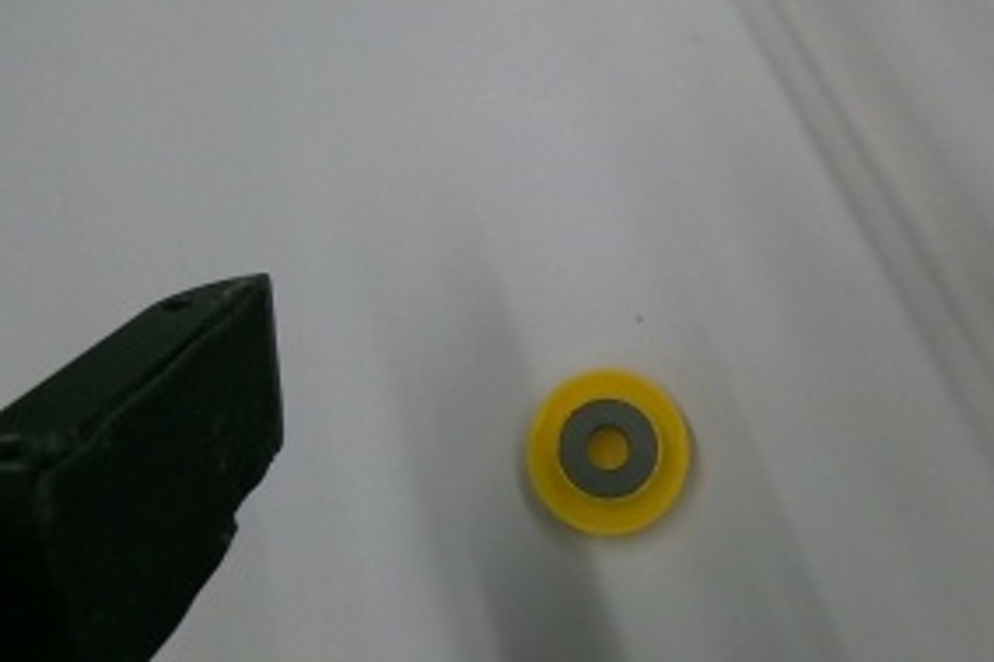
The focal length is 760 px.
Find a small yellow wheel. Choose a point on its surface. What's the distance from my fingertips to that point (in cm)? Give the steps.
Where the fingertips would meet: at (633, 285), depth ≈ 11.2 cm
Small yellow wheel: at (607, 436), depth ≈ 14.4 cm
Forward = object depth − fingertip depth = 14.4 − 11.2 = 3.2 cm
Right of the fingertips ≈ -0.2 cm
Down from the fingertips ≈ 3.0 cm
Total distance = √(forward² + right² + down²) = √(3.2² + (-0.2)² + 3.0²) = 4.4 cm
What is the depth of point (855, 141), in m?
0.171
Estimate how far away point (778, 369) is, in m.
0.150
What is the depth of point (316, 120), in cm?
17.8
